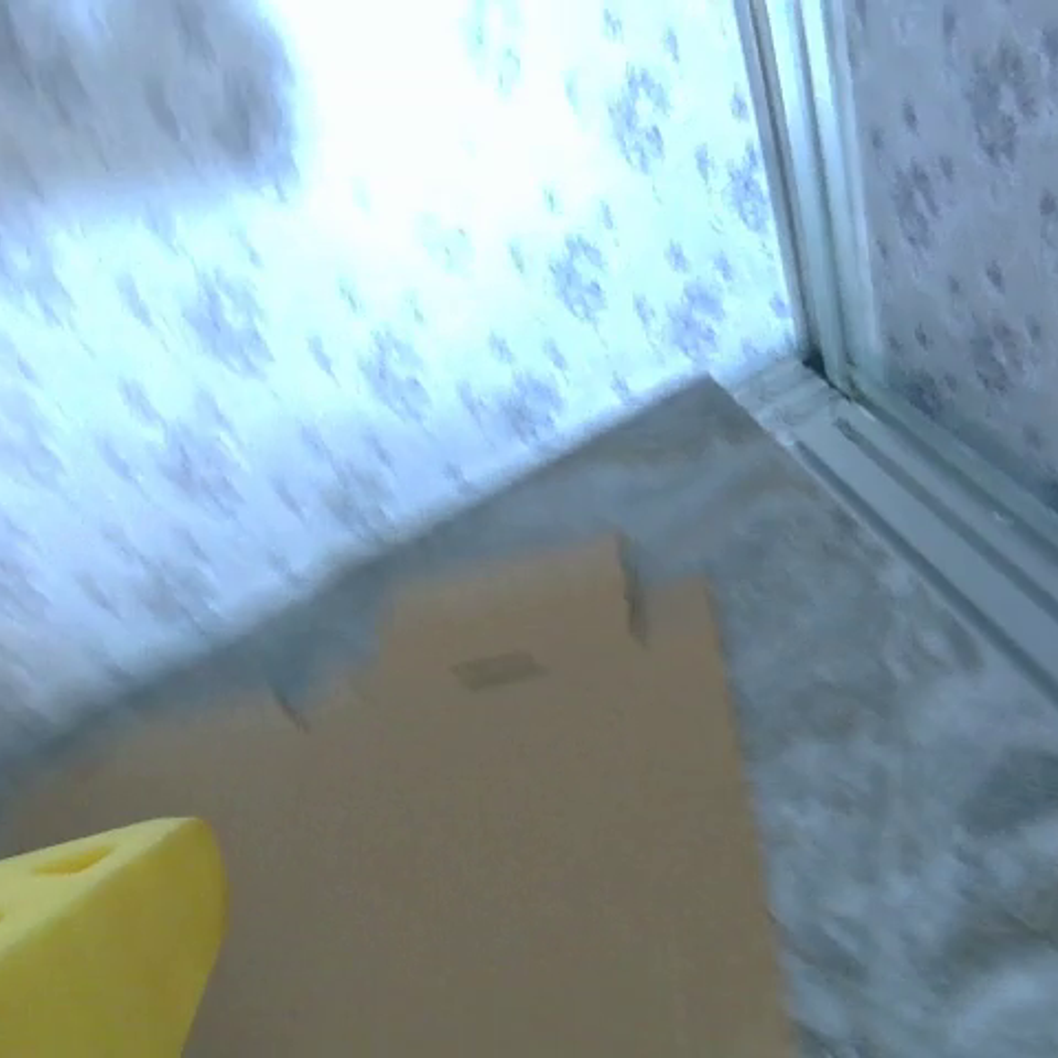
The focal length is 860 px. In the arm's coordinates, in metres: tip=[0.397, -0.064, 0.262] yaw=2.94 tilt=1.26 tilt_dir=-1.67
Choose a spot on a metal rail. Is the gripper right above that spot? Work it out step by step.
Metal rail: pixel (1032, 574)
Spot straight below the gripper: below the picture
Gap right in the picture ≈ 0.113 m
Gap up in the picture ≈ 0.237 m
Picture right, in the arm's axes = (cos(yaw), sin(yaw)) = (cos(2.94), sin(2.94)) = (-0.980, 0.200)
Picture up, in the arm's axes = (-sin(yaw), cos(yaw)) = (-0.200, -0.980)
Move = gap right × picture right + gap up × picture up = 0.113 × (-0.980, 0.200) + 0.237 × (-0.200, -0.980) = (-0.158, -0.210) m
Goal = tip + move = (0.397, -0.064) + (-0.158, -0.210) = (0.239, -0.274) m
Length of the move = √((-0.158)² + (-0.210)²) = 0.263 m
Lined up (within 0.02 m)? 0.263 ≥ 0.02, so no
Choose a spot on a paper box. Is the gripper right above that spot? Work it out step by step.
Paper box: pixel (459, 816)
Spot straight below the gripper: below the picture
Gap right in the picture ≈ -0.163 m
Gap up in the picture ≈ 0.148 m
Picture right, in the arm's axes = (cos(yaw), sin(yaw)) = (cos(2.94), sin(2.94)) = (-0.980, 0.200)
Picture up, in the arm's axes = (-sin(yaw), cos(yaw)) = (-0.200, -0.980)
Move = gap right × picture right + gap up × picture up = -0.163 × (-0.980, 0.200) + 0.148 × (-0.200, -0.980) = (0.130, -0.178) m
Goal = tip + move = (0.397, -0.064) + (0.130, -0.178) = (0.527, -0.242) m
Length of the move = √(0.130² + (-0.178)²) = 0.220 m
Lined up (within 0.02 m)? 0.220 ≥ 0.02, so no
